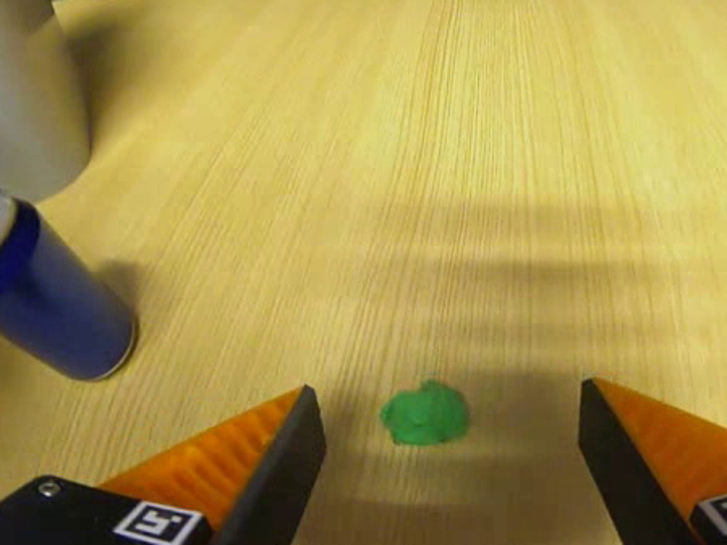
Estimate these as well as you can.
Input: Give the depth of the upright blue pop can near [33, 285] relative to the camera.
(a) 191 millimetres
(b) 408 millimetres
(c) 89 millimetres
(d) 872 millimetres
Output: (a)
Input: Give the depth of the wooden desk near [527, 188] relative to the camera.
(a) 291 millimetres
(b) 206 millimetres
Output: (a)
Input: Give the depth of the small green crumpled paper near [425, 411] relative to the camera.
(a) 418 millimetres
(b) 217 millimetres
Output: (b)
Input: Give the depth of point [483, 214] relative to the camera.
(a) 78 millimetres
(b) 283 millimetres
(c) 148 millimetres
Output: (b)
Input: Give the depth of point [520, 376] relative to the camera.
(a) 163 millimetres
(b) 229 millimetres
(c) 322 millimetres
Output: (b)
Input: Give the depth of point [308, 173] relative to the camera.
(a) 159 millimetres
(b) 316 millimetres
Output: (b)
